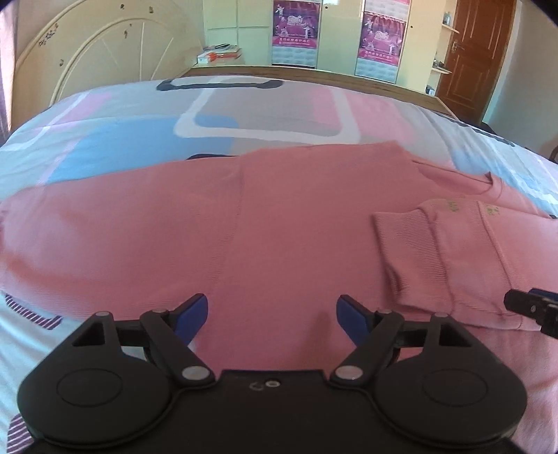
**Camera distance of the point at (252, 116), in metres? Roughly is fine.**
Close to 0.33 m.

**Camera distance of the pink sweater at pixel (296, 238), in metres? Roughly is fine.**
Close to 0.20 m.

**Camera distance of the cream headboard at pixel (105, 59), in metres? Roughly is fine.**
Close to 0.76 m.

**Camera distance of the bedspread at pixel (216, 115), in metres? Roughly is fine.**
Close to 0.33 m.

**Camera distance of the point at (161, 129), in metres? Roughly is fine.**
Close to 0.31 m.

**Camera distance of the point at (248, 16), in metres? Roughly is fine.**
Close to 1.60 m.

